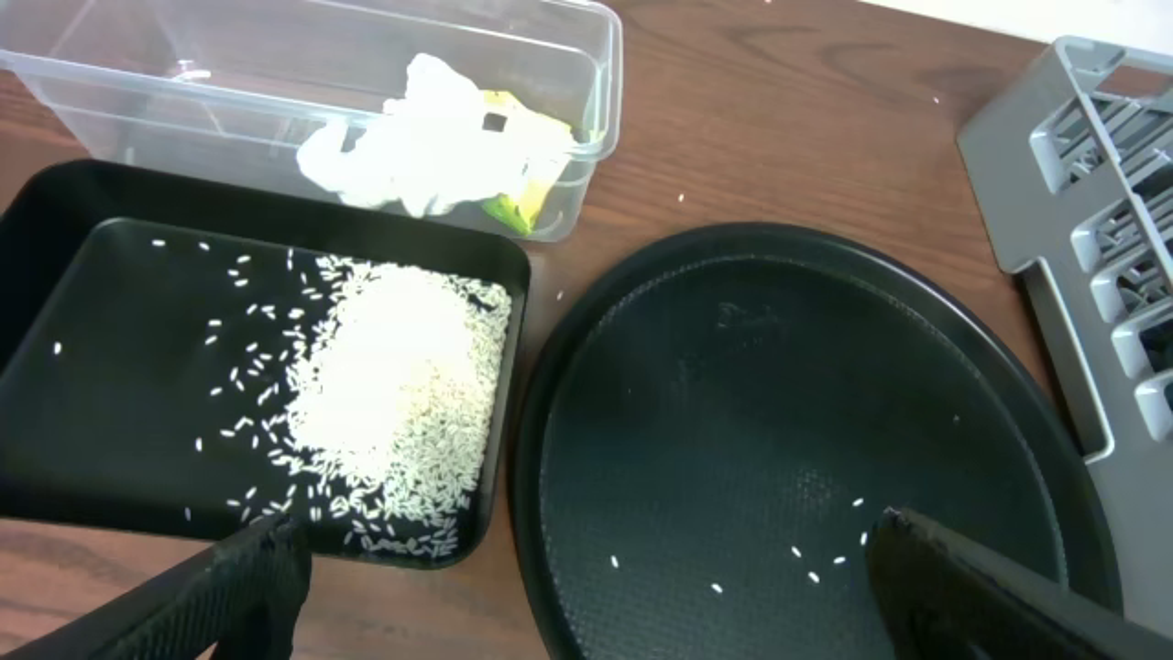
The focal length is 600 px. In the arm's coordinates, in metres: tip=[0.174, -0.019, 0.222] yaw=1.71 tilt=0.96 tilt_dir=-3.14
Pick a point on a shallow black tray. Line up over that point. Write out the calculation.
Shallow black tray: pixel (107, 406)
Spot straight below the gripper: (494, 613)
Gap right in the image ≈ -0.207 m
Gap up in the image ≈ 0.093 m
Image right, in the arm's axes = (cos(yaw), sin(yaw)) = (cos(1.71), sin(1.71)) = (-0.139, 0.990)
Image up, in the arm's axes = (-sin(yaw), cos(yaw)) = (-0.990, -0.139)
Move = gap right · image right + gap up · image up = -0.207 · (-0.139, 0.990) + 0.093 · (-0.990, -0.139) = (-0.063, -0.218) m
Goal = tip + move = (0.174, -0.019) + (-0.063, -0.218) = (0.111, -0.237) m
Distance to move = √((-0.063)² + (-0.218)²) = 0.227 m
Lined up before the move (within 0.02 m)? 0.227 ≥ 0.02, so no
